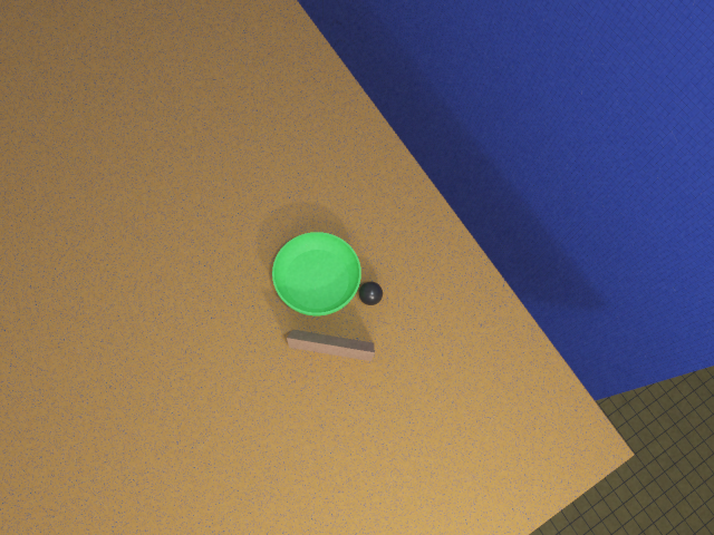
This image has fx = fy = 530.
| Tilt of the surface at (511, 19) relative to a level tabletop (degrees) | 90 |
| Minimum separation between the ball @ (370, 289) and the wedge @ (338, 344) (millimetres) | 50 |
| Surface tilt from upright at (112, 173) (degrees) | 90 |
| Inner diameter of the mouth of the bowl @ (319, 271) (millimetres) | 117 |
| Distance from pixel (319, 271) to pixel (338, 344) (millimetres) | 125 |
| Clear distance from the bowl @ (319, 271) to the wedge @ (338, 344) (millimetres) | 25 |
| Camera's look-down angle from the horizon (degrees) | 68 |
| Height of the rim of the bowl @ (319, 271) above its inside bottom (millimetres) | 26 |
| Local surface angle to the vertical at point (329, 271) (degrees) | 90 |
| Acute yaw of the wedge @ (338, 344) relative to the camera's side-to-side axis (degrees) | 9 |
